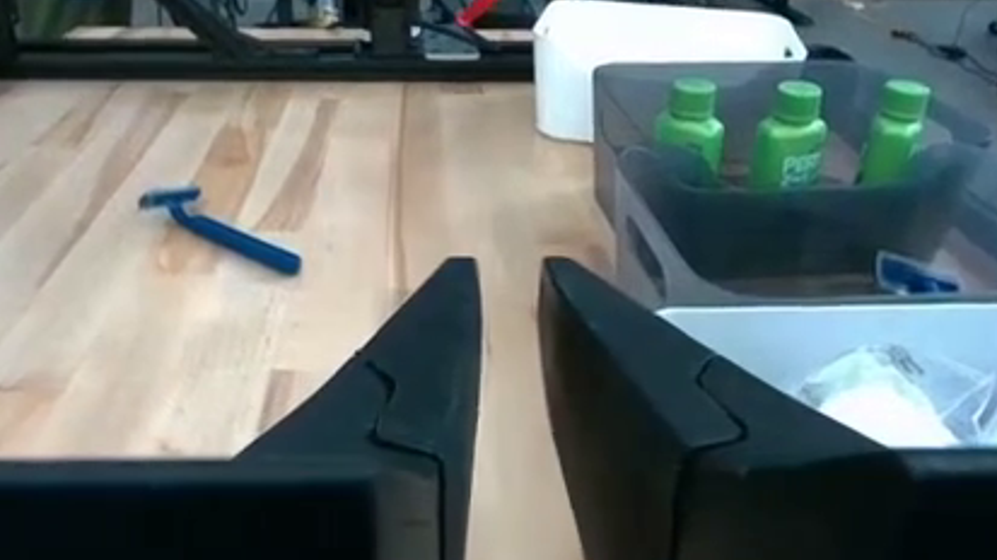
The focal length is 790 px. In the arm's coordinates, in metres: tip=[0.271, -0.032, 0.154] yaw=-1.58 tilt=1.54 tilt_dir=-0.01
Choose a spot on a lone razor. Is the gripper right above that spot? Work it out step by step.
Lone razor: pixel (225, 230)
Spot straight below the gripper: below the image
Offset right in the image ≈ -0.142 m
Offset up in the image ≈ 0.315 m
Image right, in the arm's axes = (cos(yaw), sin(yaw)) = (cos(-1.58), sin(-1.58)) = (-0.009, -1.000)
Image up, in the arm's axes = (-sin(yaw), cos(yaw)) = (1.000, -0.009)
Move = offset right × image right + offset up × image up = -0.142 × (-0.009, -1.000) + 0.315 × (1.000, -0.009) = (0.316, 0.139) m
Goal = tip + move = (0.271, -0.032) + (0.316, 0.139) = (0.587, 0.107) m
Length of the move = √(0.316² + 0.139²) = 0.345 m
Lined up (within 0.02 m)? 0.345 ≥ 0.02, so no
